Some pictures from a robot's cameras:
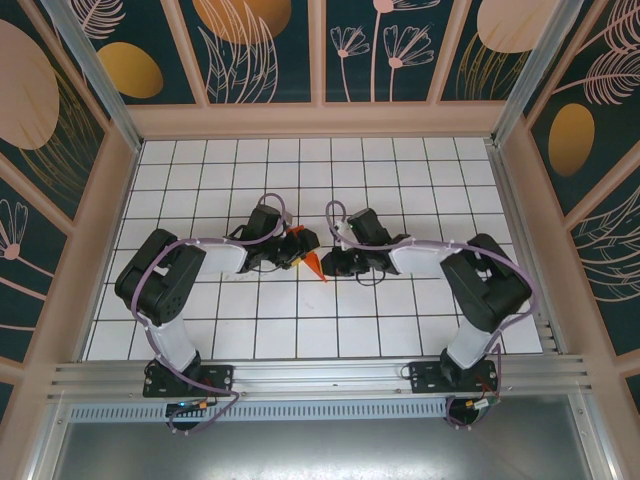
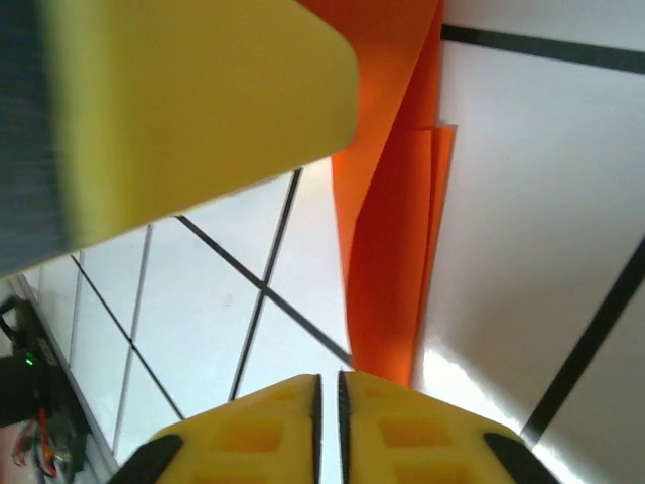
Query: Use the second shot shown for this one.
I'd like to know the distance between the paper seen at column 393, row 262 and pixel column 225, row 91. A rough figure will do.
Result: 8cm
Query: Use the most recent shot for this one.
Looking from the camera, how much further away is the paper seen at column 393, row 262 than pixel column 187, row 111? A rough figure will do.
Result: 7cm
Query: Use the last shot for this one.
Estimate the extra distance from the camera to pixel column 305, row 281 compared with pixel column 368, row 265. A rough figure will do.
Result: 2cm
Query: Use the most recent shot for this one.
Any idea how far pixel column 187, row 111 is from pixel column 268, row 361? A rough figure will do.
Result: 13cm
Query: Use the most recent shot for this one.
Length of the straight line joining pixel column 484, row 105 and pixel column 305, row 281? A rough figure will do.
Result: 8cm
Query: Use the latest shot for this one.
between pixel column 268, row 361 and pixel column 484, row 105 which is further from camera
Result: pixel column 268, row 361
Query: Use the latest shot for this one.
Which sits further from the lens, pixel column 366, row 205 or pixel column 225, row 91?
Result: pixel column 366, row 205
